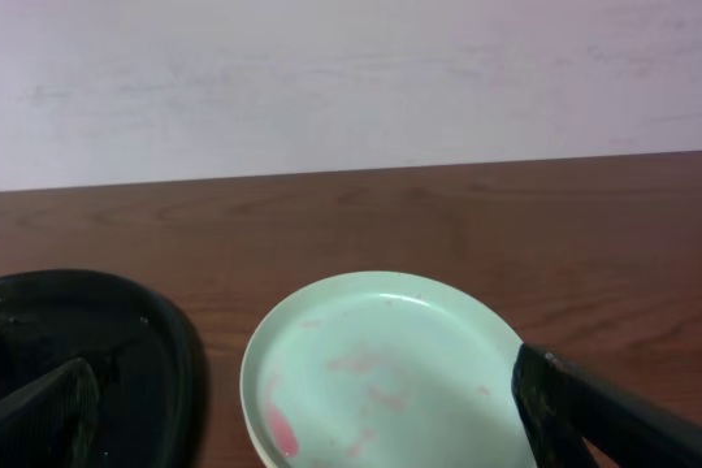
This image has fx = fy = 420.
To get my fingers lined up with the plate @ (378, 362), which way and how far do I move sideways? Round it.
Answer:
6cm right
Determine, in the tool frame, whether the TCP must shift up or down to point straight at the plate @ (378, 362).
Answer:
down
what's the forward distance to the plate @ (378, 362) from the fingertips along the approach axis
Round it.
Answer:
16cm
